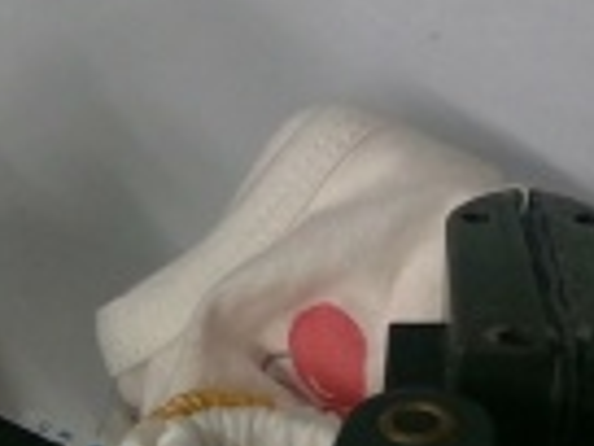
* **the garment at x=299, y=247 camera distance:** 0.131 m
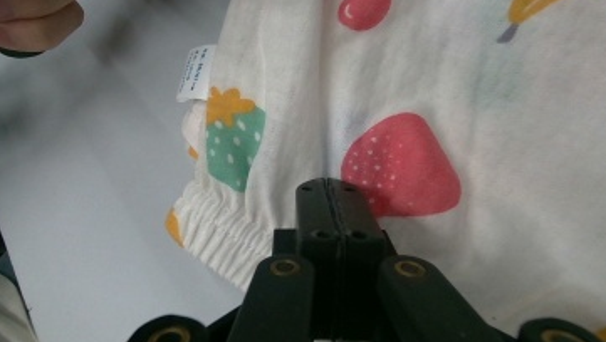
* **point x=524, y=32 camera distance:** 0.092 m
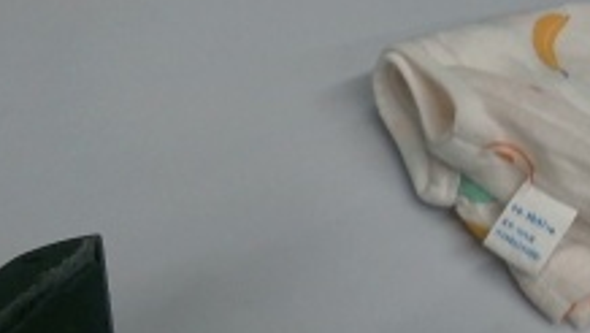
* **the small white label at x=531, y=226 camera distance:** 0.189 m
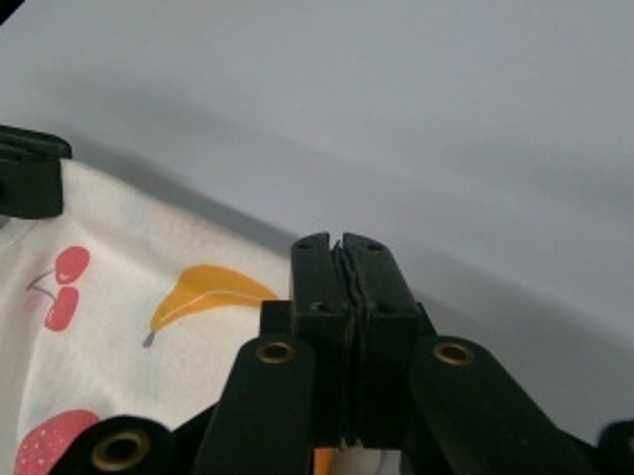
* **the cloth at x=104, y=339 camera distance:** 0.150 m
